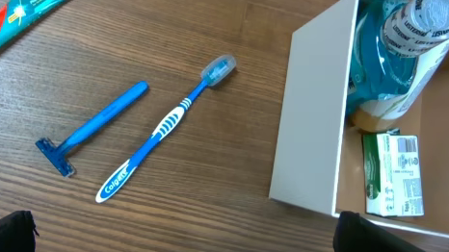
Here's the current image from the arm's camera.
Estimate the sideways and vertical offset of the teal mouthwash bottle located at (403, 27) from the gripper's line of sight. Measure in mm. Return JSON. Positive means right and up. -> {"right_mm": 142, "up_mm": 36}
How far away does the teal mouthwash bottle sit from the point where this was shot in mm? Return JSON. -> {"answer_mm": 202}
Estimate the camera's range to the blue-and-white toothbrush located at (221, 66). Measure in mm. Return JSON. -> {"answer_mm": 308}
